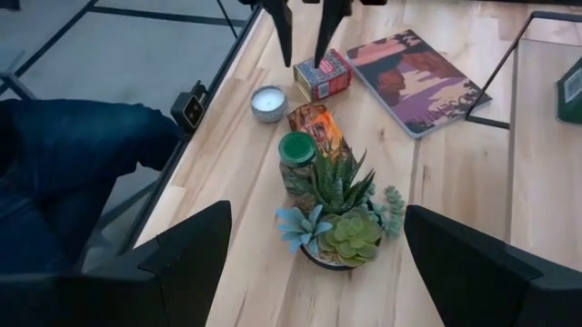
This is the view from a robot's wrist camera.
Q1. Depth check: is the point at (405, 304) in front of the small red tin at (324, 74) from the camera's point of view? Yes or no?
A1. Yes

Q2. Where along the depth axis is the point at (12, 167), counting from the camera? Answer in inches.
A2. 23.5

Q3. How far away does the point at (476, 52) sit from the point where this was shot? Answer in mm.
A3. 537

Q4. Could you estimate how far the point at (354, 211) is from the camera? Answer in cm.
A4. 32.7

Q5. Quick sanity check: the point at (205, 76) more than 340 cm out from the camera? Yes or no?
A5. No

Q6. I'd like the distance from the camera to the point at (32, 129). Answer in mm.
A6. 616

